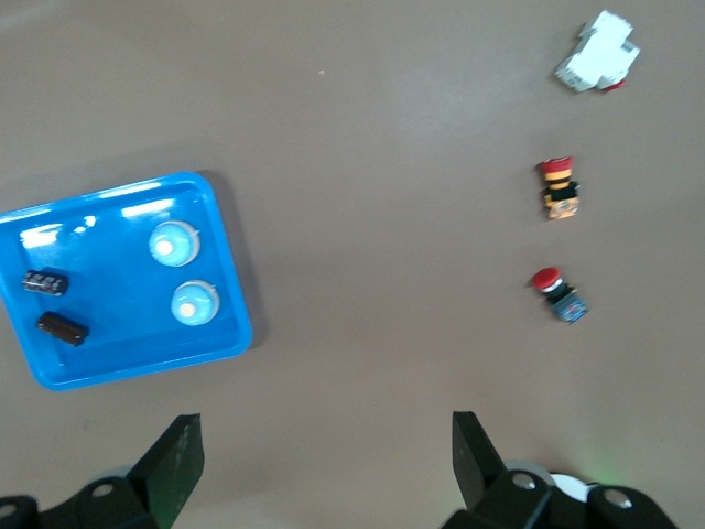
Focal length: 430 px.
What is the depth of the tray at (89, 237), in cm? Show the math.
Actual span ≈ 26.4 cm
Edge pixels: (98, 192), (140, 375)
Span in the image = √((140 − 98)² + (375 − 192)²) = 188 px
Distance from the camera = focal length × actual span ÷ span in the image = 430 × 26.4 ÷ 188 = 60.4 cm
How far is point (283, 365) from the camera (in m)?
0.640
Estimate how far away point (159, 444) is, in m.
0.126
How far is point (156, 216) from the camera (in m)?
0.594
